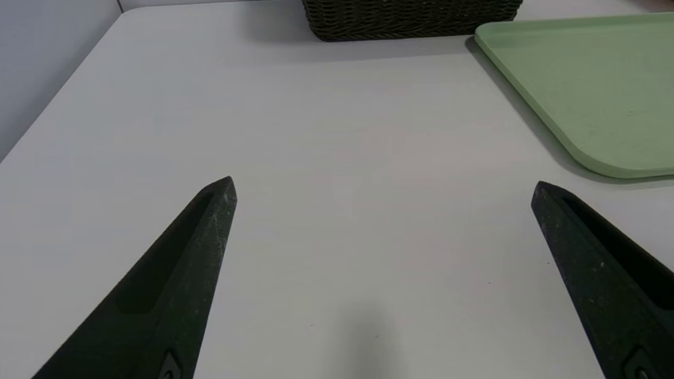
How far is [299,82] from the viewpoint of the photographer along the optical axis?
1.288 ft

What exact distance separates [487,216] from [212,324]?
17.5 cm

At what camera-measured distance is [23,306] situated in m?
0.218

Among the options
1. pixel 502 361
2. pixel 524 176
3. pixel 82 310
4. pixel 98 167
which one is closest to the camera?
pixel 502 361

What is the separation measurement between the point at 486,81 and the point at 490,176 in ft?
0.471

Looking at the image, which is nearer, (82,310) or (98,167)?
(82,310)

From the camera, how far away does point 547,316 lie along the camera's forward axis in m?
0.199

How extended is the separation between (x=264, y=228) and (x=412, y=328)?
110 millimetres

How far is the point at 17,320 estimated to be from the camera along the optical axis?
0.211 m

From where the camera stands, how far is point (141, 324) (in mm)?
72

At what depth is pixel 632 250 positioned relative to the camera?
0.285 feet

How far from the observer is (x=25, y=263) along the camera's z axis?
24.0cm

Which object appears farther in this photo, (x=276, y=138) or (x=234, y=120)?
(x=234, y=120)

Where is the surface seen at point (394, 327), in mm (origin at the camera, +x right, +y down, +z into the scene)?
(29, 70, 199)

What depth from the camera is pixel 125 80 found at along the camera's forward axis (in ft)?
1.340

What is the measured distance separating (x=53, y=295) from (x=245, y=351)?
4.63 inches

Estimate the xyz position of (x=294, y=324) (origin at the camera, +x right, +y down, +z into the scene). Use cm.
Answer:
(-2.1, 6.9, 20.3)

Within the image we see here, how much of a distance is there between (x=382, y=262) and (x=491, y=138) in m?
0.152

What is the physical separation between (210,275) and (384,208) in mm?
173

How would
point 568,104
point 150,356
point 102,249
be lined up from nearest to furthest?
point 150,356, point 102,249, point 568,104

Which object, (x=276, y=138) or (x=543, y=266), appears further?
(x=276, y=138)

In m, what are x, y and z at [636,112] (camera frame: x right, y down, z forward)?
(0.254, -0.066, 0.329)

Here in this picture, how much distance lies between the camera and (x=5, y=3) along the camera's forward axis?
356 mm
